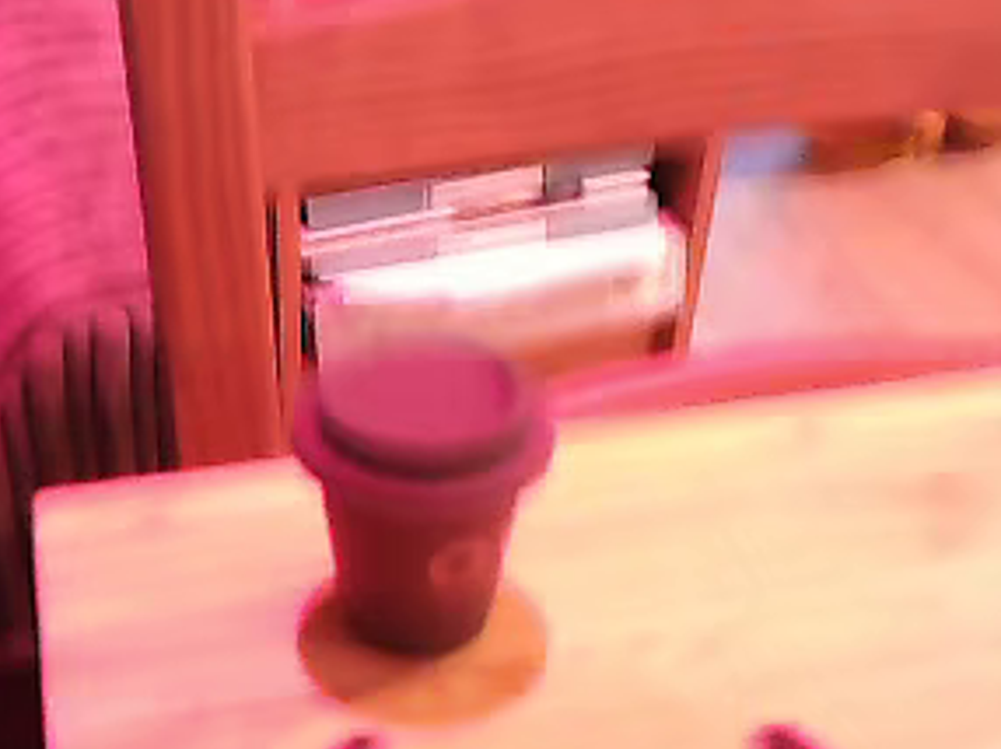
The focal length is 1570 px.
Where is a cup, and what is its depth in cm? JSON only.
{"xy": [425, 435], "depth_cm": 21.0}
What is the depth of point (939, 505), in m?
0.27
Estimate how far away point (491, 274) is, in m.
1.41
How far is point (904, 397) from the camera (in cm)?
29.8
